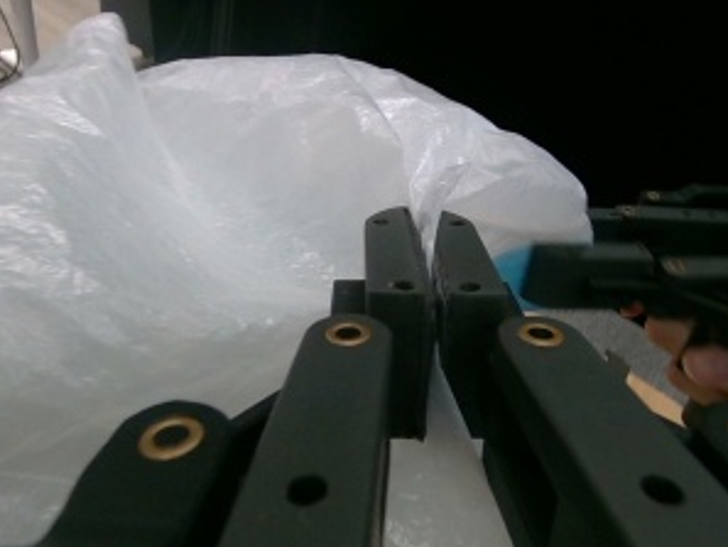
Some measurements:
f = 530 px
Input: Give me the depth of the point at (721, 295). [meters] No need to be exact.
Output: roughly 0.17 m
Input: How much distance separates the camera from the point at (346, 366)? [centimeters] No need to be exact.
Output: roughly 7 cm
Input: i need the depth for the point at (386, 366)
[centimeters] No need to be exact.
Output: roughly 7 cm
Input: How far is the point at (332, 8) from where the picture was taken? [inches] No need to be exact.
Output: roughly 54 in
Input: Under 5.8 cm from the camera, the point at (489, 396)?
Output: no
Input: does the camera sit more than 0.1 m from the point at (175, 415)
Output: no
